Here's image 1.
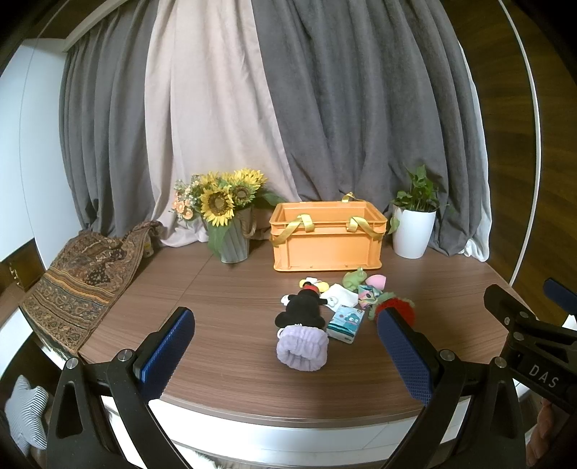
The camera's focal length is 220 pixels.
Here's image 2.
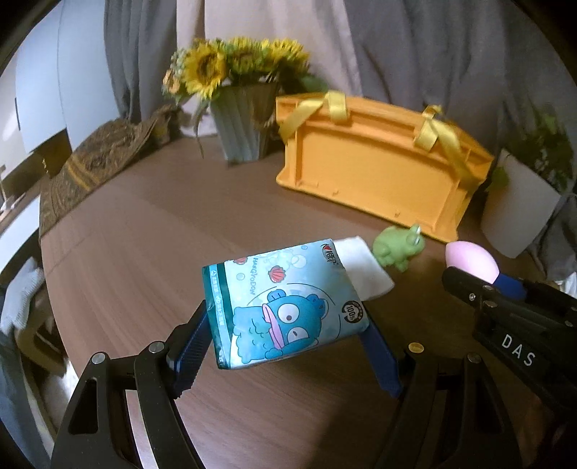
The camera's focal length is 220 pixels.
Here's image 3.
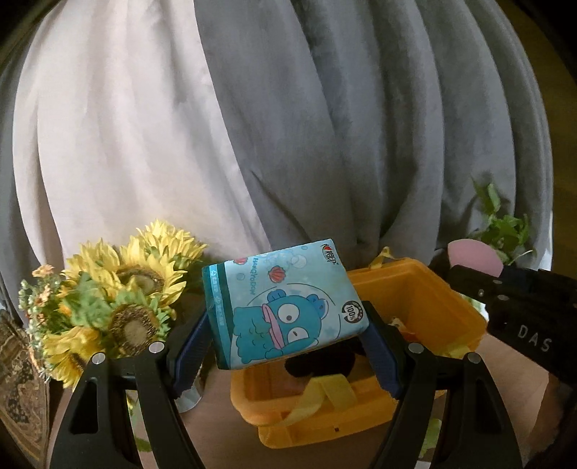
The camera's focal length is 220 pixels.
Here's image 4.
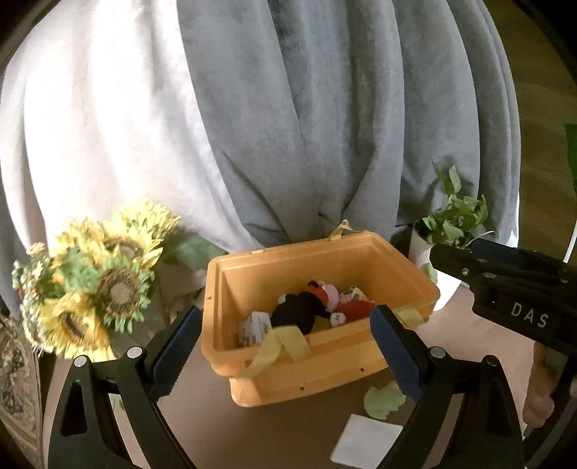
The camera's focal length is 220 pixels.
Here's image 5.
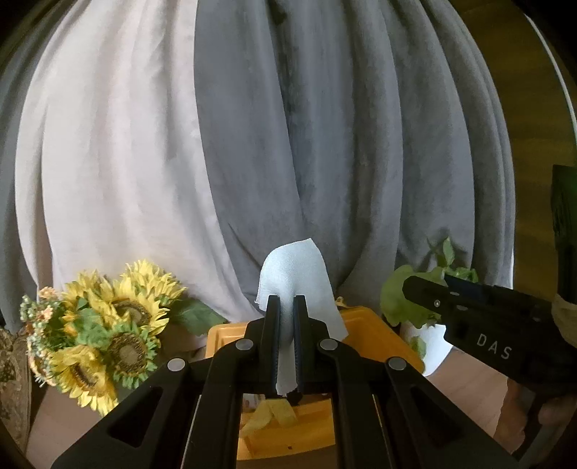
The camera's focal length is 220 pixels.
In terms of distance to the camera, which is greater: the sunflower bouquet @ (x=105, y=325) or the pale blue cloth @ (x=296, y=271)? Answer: Between the pale blue cloth @ (x=296, y=271) and the sunflower bouquet @ (x=105, y=325), the one that lies farther from the camera is the sunflower bouquet.
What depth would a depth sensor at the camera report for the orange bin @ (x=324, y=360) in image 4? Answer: The estimated depth of the orange bin @ (x=324, y=360) in image 4 from the camera is 9.6 inches.
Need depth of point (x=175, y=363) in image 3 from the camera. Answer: Measured from the camera, point (x=175, y=363) in image 3 is 2.5 inches away.
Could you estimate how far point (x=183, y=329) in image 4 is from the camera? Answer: The range from the camera to point (x=183, y=329) in image 4 is 3.4 inches.
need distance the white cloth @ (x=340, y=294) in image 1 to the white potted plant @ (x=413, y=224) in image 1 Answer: The direct distance between the white cloth @ (x=340, y=294) in image 1 and the white potted plant @ (x=413, y=224) in image 1 works out to 11.6 inches.
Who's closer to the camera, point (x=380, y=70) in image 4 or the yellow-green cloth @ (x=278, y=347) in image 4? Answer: Of the yellow-green cloth @ (x=278, y=347) in image 4 and point (x=380, y=70) in image 4, the one nearer the lens is the yellow-green cloth @ (x=278, y=347) in image 4.
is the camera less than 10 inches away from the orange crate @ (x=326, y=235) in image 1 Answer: No.
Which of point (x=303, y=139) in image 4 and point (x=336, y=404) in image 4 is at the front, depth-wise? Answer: In the comparison between point (x=303, y=139) in image 4 and point (x=336, y=404) in image 4, the closer to the camera is point (x=336, y=404) in image 4.
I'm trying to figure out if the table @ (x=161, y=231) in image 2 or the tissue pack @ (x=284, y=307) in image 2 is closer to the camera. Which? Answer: Of the table @ (x=161, y=231) in image 2 and the tissue pack @ (x=284, y=307) in image 2, the shallower in depth is the tissue pack.
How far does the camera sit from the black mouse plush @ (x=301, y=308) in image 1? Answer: The distance between the camera and the black mouse plush @ (x=301, y=308) in image 1 comes out to 15.9 inches.
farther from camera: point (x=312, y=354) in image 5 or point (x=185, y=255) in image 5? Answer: Ranking point (x=312, y=354) in image 5 and point (x=185, y=255) in image 5 by depth, the farther comes out as point (x=185, y=255) in image 5.
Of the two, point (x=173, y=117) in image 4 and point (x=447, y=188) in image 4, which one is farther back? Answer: Between point (x=173, y=117) in image 4 and point (x=447, y=188) in image 4, the greater distance from the camera belongs to point (x=447, y=188) in image 4.
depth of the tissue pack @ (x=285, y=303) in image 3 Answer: From the look of it, the tissue pack @ (x=285, y=303) in image 3 is 3.7 inches from the camera.
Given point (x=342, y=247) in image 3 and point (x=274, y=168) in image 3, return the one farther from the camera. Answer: Of point (x=342, y=247) in image 3 and point (x=274, y=168) in image 3, the more distant from the viewpoint is point (x=342, y=247) in image 3.
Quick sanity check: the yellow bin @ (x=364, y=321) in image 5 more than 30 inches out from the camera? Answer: No.
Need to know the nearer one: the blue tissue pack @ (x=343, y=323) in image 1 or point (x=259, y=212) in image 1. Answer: Between point (x=259, y=212) in image 1 and the blue tissue pack @ (x=343, y=323) in image 1, the nearer to the camera turns out to be the blue tissue pack @ (x=343, y=323) in image 1.
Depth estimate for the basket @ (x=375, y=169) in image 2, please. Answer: The z-distance from the camera to the basket @ (x=375, y=169) in image 2 is 10.1 inches.
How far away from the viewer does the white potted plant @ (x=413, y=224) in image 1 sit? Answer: The white potted plant @ (x=413, y=224) in image 1 sits 21.5 inches from the camera.
